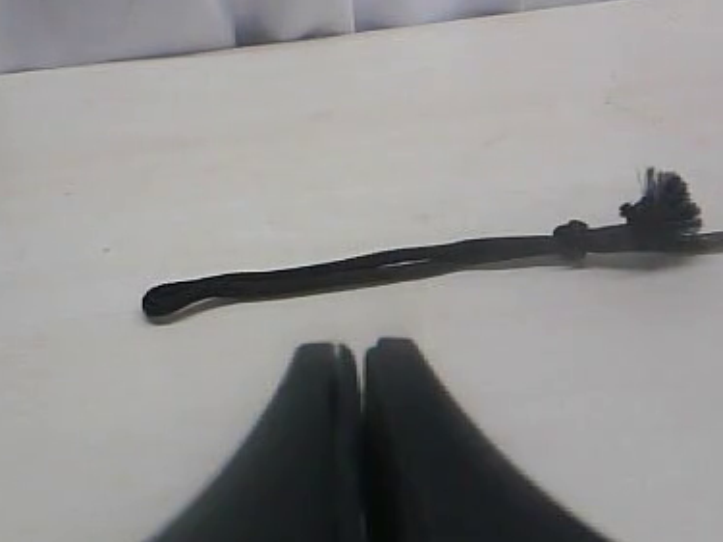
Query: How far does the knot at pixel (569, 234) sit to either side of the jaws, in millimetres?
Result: 102 millimetres to the right.
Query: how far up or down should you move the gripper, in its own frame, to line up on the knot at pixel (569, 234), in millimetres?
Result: 103 millimetres down.
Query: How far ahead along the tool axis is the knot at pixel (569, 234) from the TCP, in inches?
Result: 12.6 inches.
